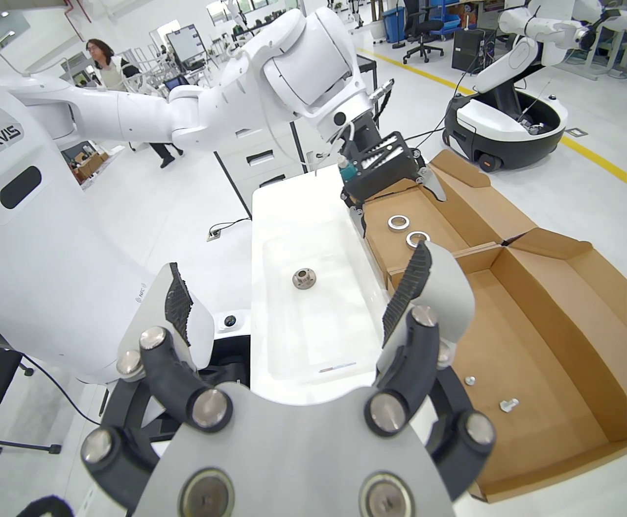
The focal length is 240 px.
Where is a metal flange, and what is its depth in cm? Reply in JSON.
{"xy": [304, 278], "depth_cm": 53.5}
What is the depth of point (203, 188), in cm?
251.9
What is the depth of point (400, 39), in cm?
379.4
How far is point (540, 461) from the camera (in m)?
0.257
